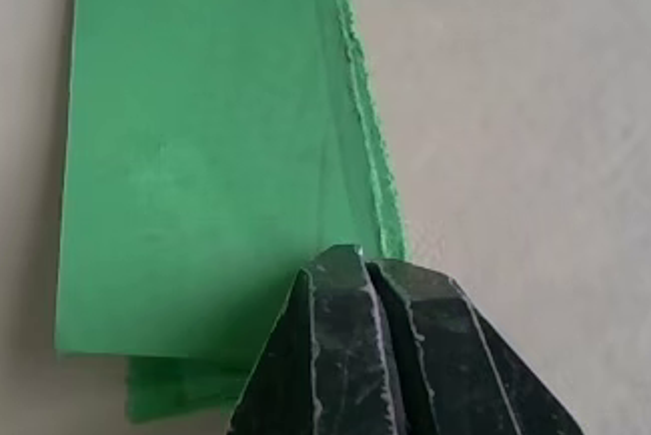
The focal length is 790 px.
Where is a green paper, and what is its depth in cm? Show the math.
Pixel: (225, 147)
Edges: (72, 58), (366, 75)
Apparent span = sqrt((366 - 72)^2 + (75 - 58)^2) = 294 px
Physical span ≈ 4.6 cm
Distance = focal length * physical span / apparent span = 790 * 4.6 / 294 = 12.4 cm
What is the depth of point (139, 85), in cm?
12.1
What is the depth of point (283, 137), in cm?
11.6
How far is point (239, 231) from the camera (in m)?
0.110
